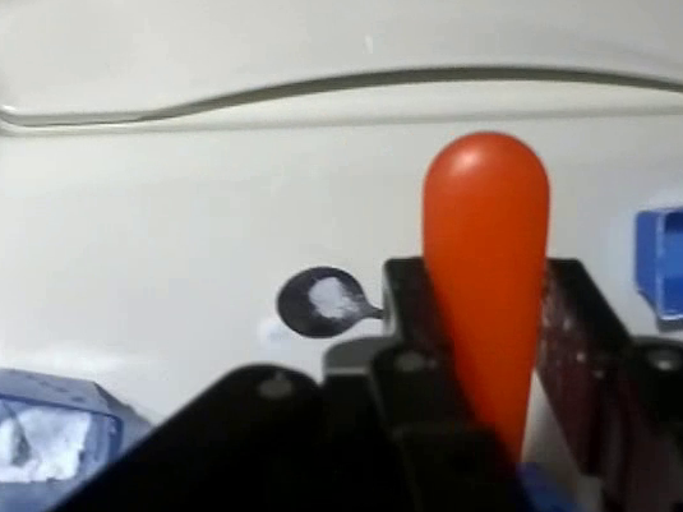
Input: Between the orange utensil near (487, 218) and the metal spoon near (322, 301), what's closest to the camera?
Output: Should be the orange utensil.
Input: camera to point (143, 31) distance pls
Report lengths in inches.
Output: It's roughly 19.5 inches from the lens.
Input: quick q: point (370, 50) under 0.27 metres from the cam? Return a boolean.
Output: false
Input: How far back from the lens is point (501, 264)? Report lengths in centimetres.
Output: Looks like 15.8 centimetres.
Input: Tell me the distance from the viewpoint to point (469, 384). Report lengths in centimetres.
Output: Point (469, 384) sits about 16.6 centimetres away.
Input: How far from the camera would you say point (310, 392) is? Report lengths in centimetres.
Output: Depth: 12.2 centimetres.
